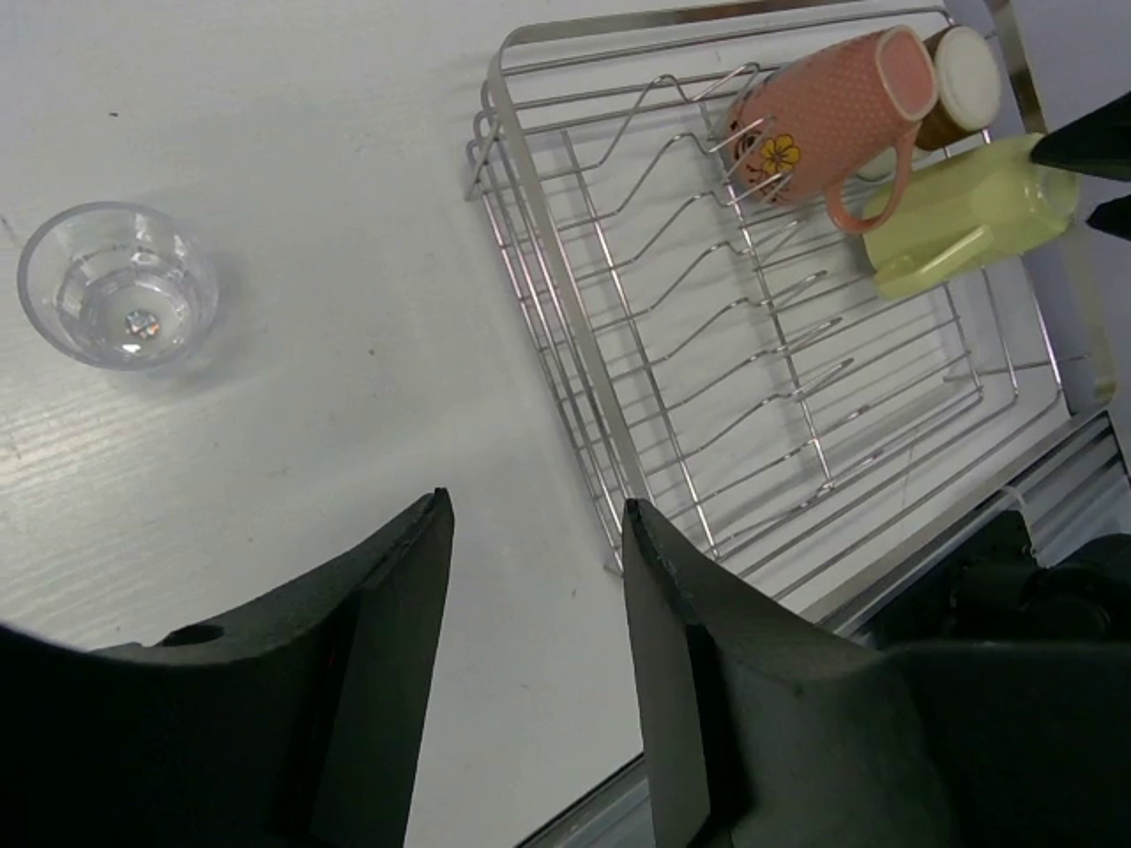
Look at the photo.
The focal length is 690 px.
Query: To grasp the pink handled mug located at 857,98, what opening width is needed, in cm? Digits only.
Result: 9.6
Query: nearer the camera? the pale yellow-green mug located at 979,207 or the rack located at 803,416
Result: pale yellow-green mug
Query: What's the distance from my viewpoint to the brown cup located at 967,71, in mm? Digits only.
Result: 435
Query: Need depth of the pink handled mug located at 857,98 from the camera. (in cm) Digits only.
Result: 37.8
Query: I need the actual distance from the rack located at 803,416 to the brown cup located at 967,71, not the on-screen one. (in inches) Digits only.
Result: 9.6
